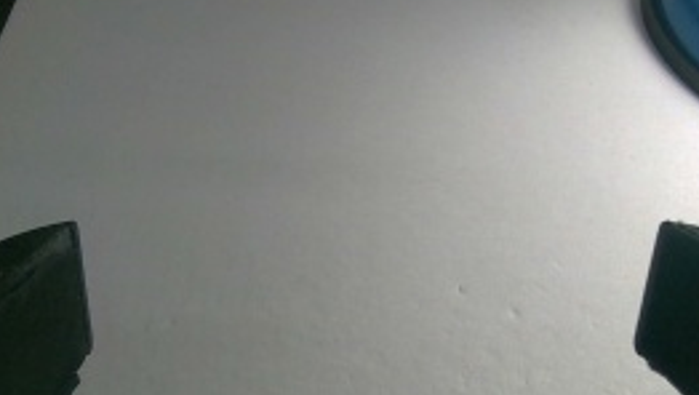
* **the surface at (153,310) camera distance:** 14.9 centimetres
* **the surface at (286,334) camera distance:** 14.9 centimetres
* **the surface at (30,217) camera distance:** 16.3 centimetres
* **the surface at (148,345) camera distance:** 14.3 centimetres
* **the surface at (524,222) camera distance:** 17.9 centimetres
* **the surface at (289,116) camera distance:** 19.7 centimetres
